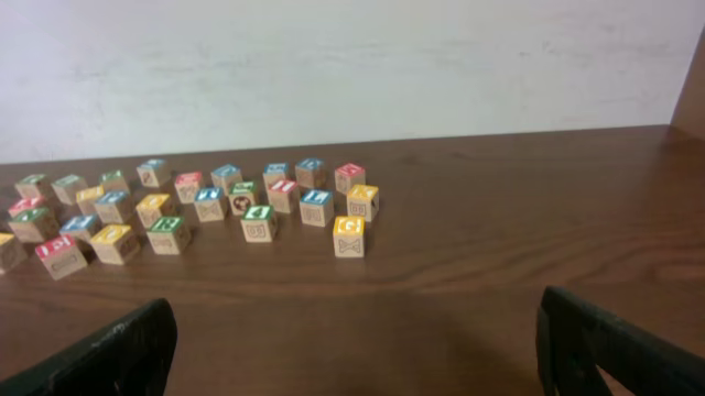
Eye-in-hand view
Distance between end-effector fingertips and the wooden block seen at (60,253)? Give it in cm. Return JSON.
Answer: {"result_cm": 39.0}
